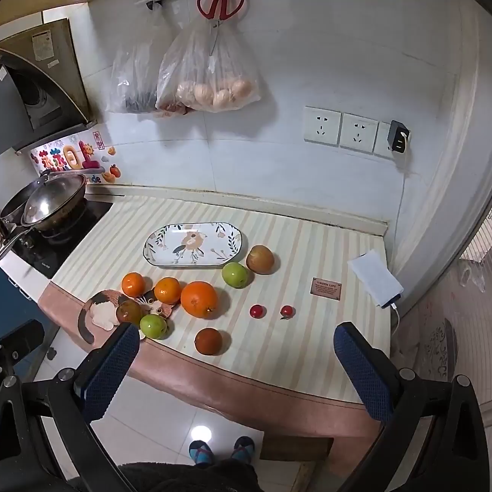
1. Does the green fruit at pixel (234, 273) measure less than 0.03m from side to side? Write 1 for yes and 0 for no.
0
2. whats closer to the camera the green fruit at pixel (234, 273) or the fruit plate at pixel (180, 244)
the green fruit
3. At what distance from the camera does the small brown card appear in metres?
0.526m
